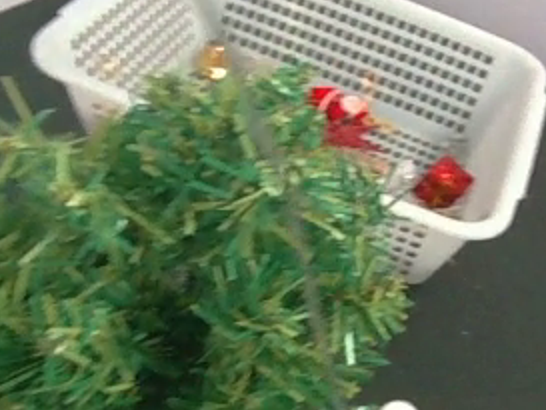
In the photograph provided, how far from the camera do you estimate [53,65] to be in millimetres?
553

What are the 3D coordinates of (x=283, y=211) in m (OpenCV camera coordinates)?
(0.004, 0.002, 0.254)

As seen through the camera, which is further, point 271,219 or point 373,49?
point 373,49

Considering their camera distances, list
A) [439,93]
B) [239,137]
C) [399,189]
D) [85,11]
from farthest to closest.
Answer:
[439,93] > [399,189] > [85,11] > [239,137]

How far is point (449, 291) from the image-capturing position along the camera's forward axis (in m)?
0.597

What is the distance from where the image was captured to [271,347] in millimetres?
253

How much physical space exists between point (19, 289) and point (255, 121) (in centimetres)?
8.7

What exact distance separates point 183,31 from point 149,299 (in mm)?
501

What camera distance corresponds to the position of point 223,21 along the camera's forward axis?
0.752 metres

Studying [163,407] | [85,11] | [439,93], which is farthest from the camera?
[439,93]

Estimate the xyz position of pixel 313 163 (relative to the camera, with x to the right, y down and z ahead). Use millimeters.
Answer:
(13, -13, 245)

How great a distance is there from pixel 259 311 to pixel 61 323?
58mm

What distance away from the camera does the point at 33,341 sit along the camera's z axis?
245 mm

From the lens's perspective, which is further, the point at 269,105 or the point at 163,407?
the point at 163,407

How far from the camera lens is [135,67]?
26.41 inches

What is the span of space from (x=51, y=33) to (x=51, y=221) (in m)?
0.369

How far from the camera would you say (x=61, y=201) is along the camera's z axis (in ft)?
0.749

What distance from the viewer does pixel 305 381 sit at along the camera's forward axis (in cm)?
26.7

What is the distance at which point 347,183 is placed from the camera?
0.280 metres

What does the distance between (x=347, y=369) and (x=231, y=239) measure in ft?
0.211

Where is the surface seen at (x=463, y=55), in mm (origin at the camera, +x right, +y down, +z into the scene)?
(169, -134, 687)

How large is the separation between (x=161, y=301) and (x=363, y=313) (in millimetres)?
67

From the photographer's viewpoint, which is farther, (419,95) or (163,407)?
(419,95)
